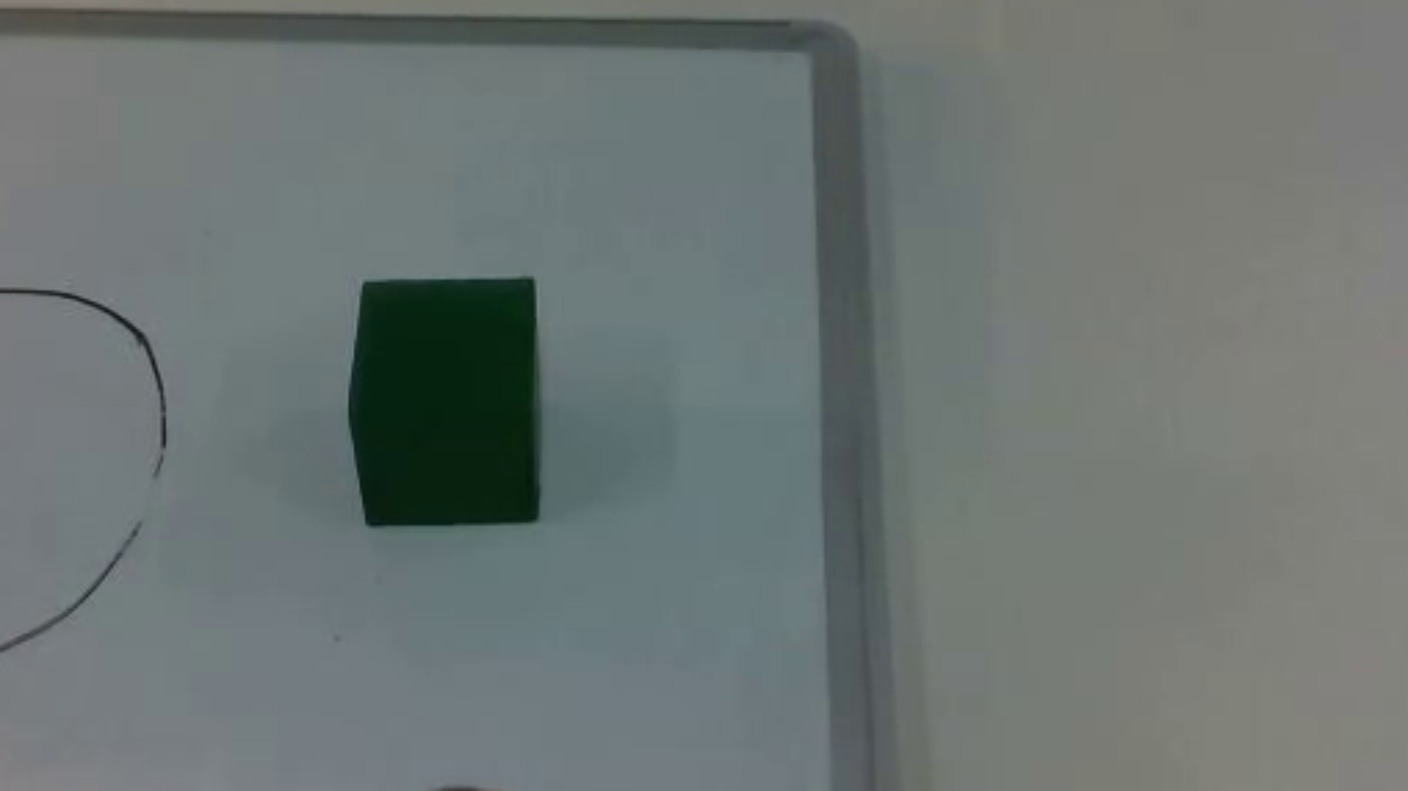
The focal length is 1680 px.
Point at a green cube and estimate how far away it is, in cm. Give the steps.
Pixel: (449, 399)
Edge pixels: (443, 280), (443, 524)
Apparent size = 524 - 280 = 244 px
Physical size ≈ 6.7 cm
Distance from the camera = focal length · physical size / apparent size = 1680 · 6.7 / 244 = 46.1 cm
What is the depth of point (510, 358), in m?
0.442
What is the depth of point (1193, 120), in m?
0.580
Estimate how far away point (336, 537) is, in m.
0.470
